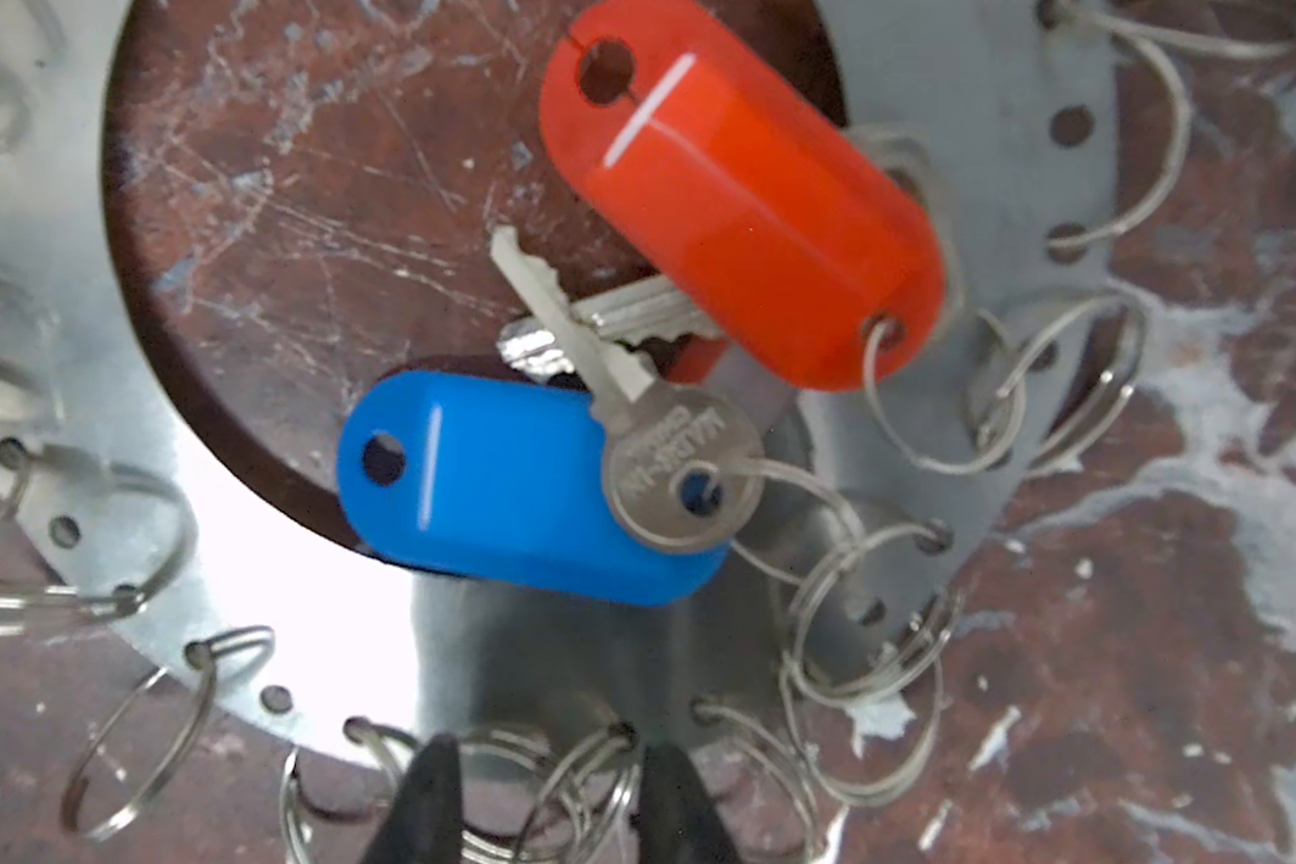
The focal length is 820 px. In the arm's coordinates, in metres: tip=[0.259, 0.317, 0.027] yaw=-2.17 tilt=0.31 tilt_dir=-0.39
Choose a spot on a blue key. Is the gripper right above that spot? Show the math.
Blue key: at (468, 467)
Where the gripper would land: (537, 714)
Error right in the image ≈ -0.008 m
Error up in the image ≈ 0.032 m
Image right, in the arm's axes = (cos(yaw), sin(yaw)) = (cos(-2.17), sin(-2.17)) = (-0.564, -0.826)
Image up, in the arm's axes = (-sin(yaw), cos(yaw)) = (0.826, -0.564)
Move = error right * image right + error up * image up = -0.008 * (-0.564, -0.826) + 0.032 * (0.826, -0.564) = (0.031, -0.011) m
Goal = tip + move = (0.259, 0.317) + (0.031, -0.011) = (0.290, 0.306) m
Length of the move = sqrt(0.031^2 + (-0.011)^2) = 0.033 m
Lined up (within 0.02 m)? 0.033 >= 0.02, so no
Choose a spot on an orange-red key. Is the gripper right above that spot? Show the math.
Orange-red key: at (687, 141)
Where the gripper would land: (537, 714)
Error right in the image ≈ 0.016 m
Error up in the image ≈ 0.068 m
Image right, in the arm's axes = (cos(yaw), sin(yaw)) = (cos(-2.17), sin(-2.17)) = (-0.564, -0.826)
Image up, in the arm's axes = (-sin(yaw), cos(yaw)) = (0.826, -0.564)
Move = error right * image right + error up * image up = 0.016 * (-0.564, -0.826) + 0.068 * (0.826, -0.564) = (0.047, -0.052) m
Goal = tip + move = (0.259, 0.317) + (0.047, -0.052) = (0.306, 0.265) m
Length of the move = sqrt(0.047^2 + (-0.052)^2) = 0.070 m
Lined up (within 0.02 m)? 0.070 >= 0.02, so no
